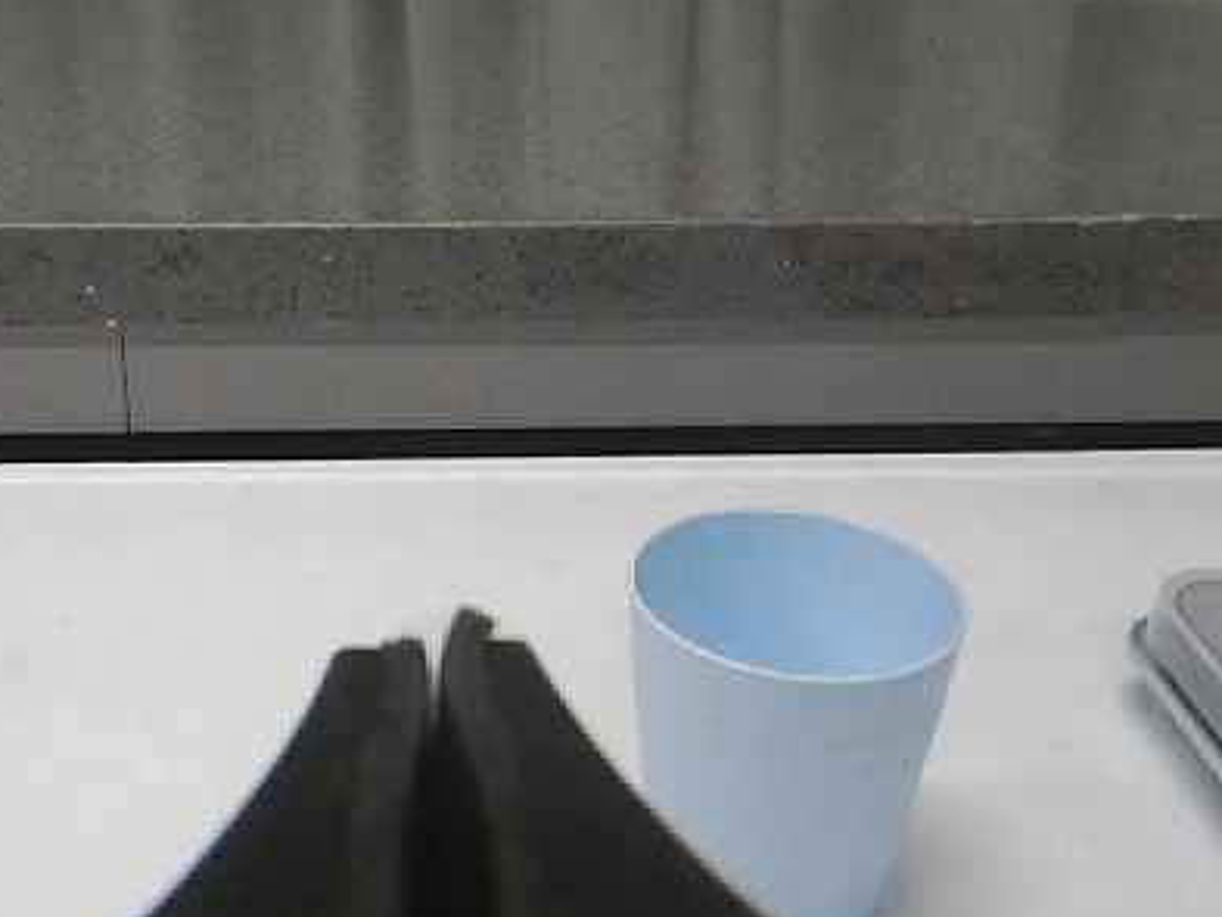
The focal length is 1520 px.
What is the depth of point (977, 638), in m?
0.484
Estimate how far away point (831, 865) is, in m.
0.347
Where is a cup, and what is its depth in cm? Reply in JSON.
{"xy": [794, 632], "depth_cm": 39.5}
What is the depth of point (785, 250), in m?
0.563
